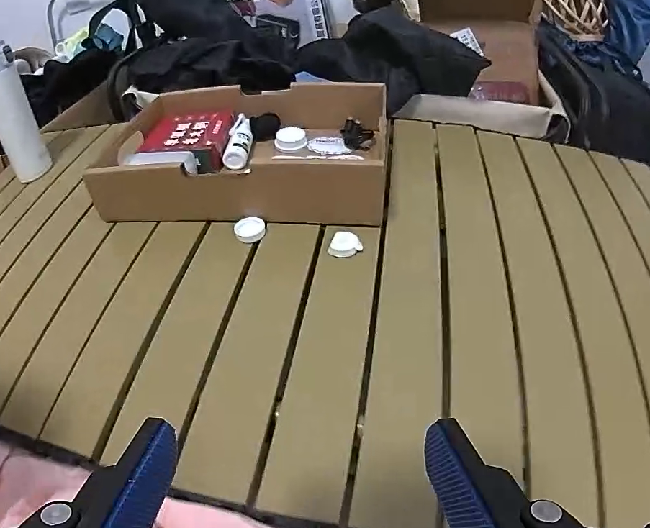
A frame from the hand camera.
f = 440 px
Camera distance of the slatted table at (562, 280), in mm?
360 millimetres
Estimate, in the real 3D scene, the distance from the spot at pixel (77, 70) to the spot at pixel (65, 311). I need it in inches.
24.6 inches
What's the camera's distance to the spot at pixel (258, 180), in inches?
15.4 inches
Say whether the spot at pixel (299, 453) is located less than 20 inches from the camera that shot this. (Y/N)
Y
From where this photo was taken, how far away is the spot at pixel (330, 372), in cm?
30.3 centimetres
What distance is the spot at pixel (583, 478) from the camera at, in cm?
23.1 centimetres
